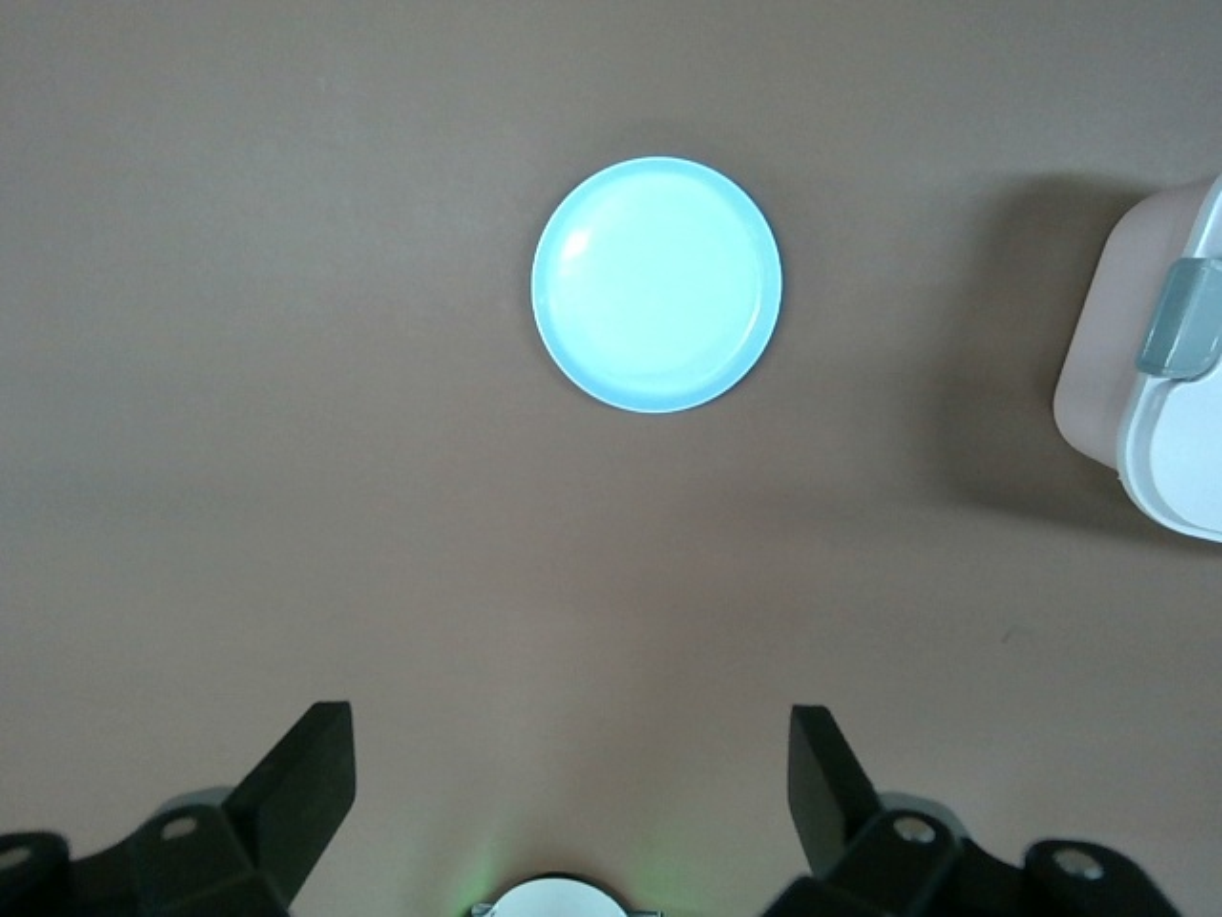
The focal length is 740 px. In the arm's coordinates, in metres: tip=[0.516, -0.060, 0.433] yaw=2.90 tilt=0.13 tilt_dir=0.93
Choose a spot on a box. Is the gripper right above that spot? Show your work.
Box: at (1165, 371)
Spot straight below the gripper: (631, 431)
Gap right in the picture ≈ 0.306 m
Gap up in the picture ≈ 0.058 m
Picture right, in the arm's axes = (cos(yaw), sin(yaw)) = (cos(2.90), sin(2.90)) = (-0.971, 0.239)
Picture up, in the arm's axes = (-sin(yaw), cos(yaw)) = (-0.239, -0.971)
Move = gap right × picture right + gap up × picture up = 0.306 × (-0.971, 0.239) + 0.058 × (-0.239, -0.971) = (-0.311, 0.017) m
Target = tip + move = (0.516, -0.060) + (-0.311, 0.017) = (0.205, -0.043) m
Distance to move = √((-0.311)² + 0.017²) = 0.311 m
Lined up (within 0.02 m)? 0.311 ≥ 0.02, so no
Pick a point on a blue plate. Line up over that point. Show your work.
Blue plate: at (659, 283)
Spot straight below the gripper: (631, 431)
Gap right in the picture ≈ 0.023 m
Gap up in the picture ≈ 0.115 m
Picture right, in the arm's axes = (cos(yaw), sin(yaw)) = (cos(2.90), sin(2.90)) = (-0.971, 0.239)
Picture up, in the arm's axes = (-sin(yaw), cos(yaw)) = (-0.239, -0.971)
Move = gap right × picture right + gap up × picture up = 0.023 × (-0.971, 0.239) + 0.115 × (-0.239, -0.971) = (-0.050, -0.106) m
Target = tip + move = (0.516, -0.060) + (-0.050, -0.106) = (0.466, -0.166) m
Distance to move = √((-0.050)² + (-0.106)²) = 0.117 m
Lined up before moving (within 0.02 m)? 0.117 ≥ 0.02, so no
